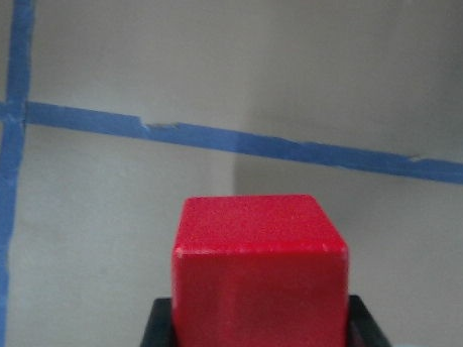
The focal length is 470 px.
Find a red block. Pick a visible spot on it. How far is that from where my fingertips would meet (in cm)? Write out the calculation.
Where the fingertips would meet: at (256, 325), depth ≈ 16.0 cm
Red block: at (260, 263), depth ≈ 13.0 cm
Ahead = object depth − fingertip depth = 13.0 − 16.0 = -3.0 cm
Right of the fingertips ≈ -0.1 cm
Down from the fingertips ≈ -2.8 cm
Distance = √(ahead² + right² + down²) = √((-3.0)² + (-0.1)² + (-2.8)²) = 4.1 cm
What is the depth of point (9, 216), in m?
0.214
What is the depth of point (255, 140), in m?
0.209
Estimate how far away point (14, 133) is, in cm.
20.6
